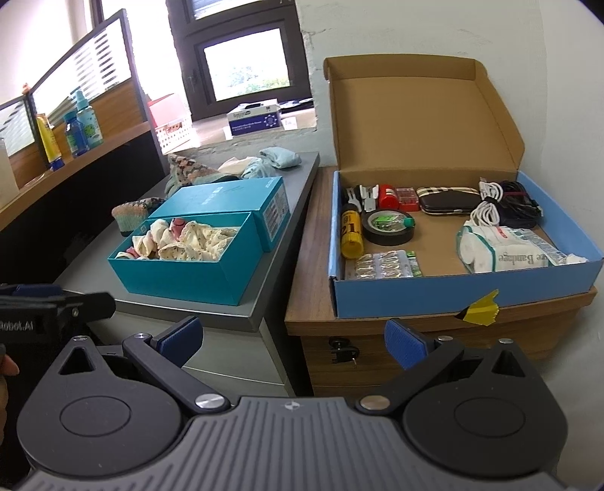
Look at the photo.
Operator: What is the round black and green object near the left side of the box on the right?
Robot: A roll of tape
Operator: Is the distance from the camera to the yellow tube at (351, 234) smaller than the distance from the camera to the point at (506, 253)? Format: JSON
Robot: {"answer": false}
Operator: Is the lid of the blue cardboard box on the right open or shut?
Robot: The lid of the blue cardboard box is open.
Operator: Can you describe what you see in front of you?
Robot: Beyond the dark gripper, a teal box of crumpled fabric items sits on a grey cabinet beside an open blue cardboard box of assorted supplies on a wooden cabinet, with a window behind.
